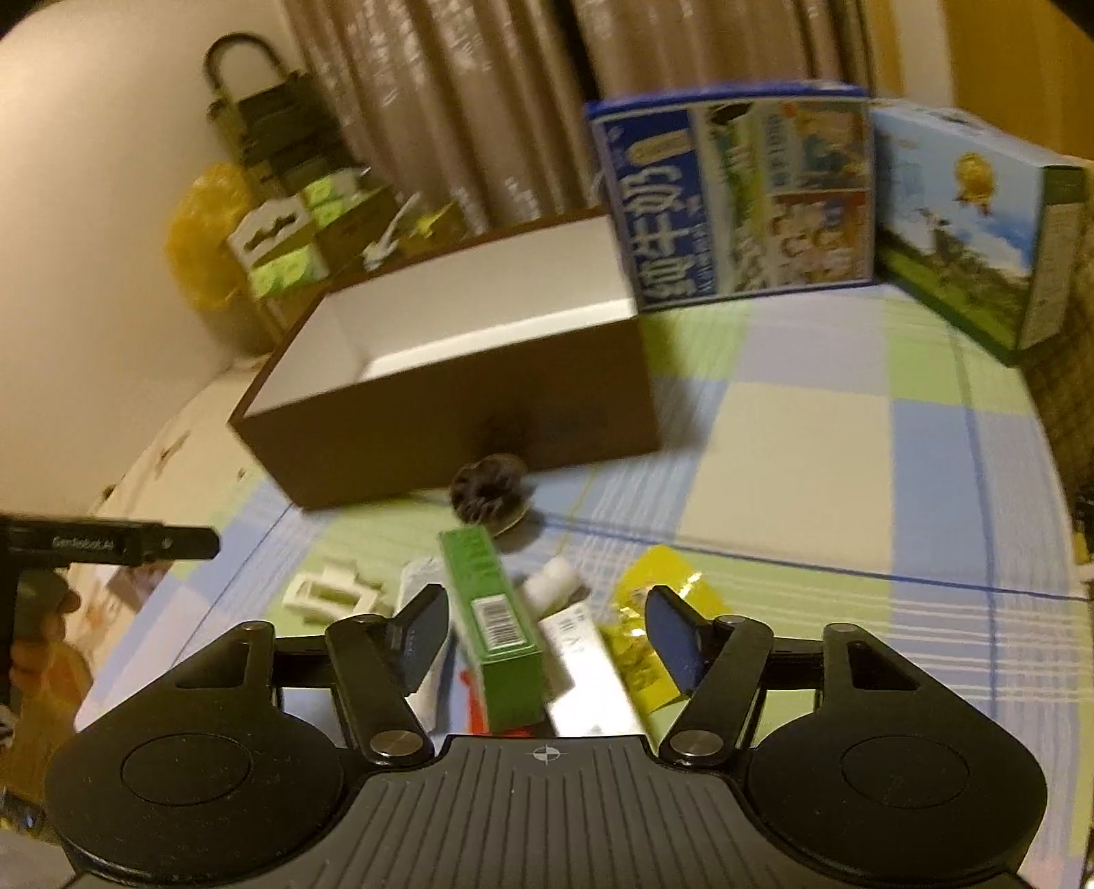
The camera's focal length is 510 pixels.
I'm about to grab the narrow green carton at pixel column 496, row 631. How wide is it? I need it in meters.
0.034 m
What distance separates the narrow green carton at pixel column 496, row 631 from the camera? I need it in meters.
0.229 m
